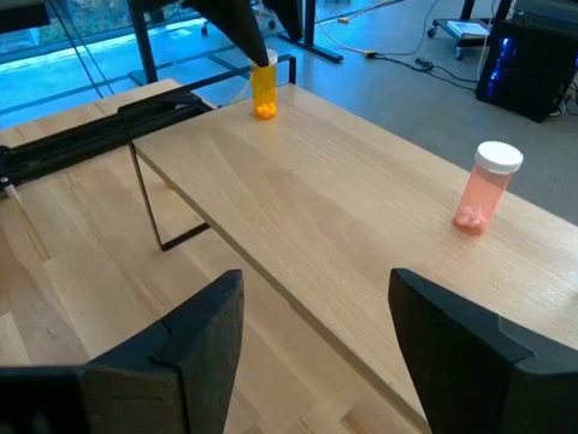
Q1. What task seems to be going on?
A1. Handling bottles on a shelf

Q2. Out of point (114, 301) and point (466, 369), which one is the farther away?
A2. point (114, 301)

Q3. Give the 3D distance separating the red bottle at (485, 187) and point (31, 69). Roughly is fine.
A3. 353 centimetres

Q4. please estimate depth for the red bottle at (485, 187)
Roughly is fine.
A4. 25 centimetres

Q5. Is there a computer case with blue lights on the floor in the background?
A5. Yes, a black case with blue lights is on the floor.

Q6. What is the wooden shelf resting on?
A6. It stands on a wooden tabletop, held up by a black metal frame.

